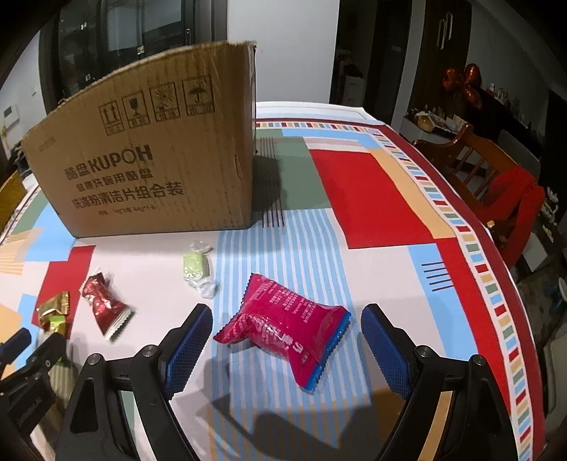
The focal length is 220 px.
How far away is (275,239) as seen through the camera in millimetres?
185

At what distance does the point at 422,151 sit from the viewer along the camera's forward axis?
1.682 feet

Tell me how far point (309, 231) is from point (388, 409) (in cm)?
15.6

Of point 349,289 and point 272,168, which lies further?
point 272,168

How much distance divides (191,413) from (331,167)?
0.953 feet

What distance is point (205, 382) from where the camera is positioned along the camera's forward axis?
0.110 metres

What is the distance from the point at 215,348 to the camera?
12.5 cm

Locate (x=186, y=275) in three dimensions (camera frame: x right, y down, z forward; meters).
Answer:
(-0.075, 0.023, 0.151)

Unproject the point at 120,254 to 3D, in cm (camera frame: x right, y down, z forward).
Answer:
(-16.0, 1.0, 16.6)

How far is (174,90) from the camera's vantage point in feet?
0.288

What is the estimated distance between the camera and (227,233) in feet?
0.612

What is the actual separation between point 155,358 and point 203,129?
122mm

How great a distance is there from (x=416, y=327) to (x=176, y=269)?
7.63 inches

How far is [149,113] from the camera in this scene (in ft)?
0.312

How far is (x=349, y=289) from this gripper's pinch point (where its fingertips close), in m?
0.054

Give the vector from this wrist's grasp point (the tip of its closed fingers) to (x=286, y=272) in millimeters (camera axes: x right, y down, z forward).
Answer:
(-1, -15, 35)

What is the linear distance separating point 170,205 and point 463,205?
1.176 feet

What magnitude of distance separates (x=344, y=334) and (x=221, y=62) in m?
0.180

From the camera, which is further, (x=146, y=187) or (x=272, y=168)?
(x=272, y=168)

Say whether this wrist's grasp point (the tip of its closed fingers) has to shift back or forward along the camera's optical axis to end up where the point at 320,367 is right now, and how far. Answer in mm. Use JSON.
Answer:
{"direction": "back", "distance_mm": 18}

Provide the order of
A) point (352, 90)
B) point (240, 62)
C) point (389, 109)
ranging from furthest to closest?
1. point (352, 90)
2. point (389, 109)
3. point (240, 62)

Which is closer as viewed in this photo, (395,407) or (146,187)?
(395,407)

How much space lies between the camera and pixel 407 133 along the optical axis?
5.931ft

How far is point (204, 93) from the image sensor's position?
94mm

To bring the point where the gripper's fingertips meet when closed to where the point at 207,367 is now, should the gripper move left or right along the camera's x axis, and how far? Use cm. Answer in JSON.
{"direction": "left", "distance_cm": 5.2}

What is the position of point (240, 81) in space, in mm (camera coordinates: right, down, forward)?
(-26, -92, 97)

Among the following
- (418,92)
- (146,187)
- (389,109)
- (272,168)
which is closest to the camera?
(146,187)
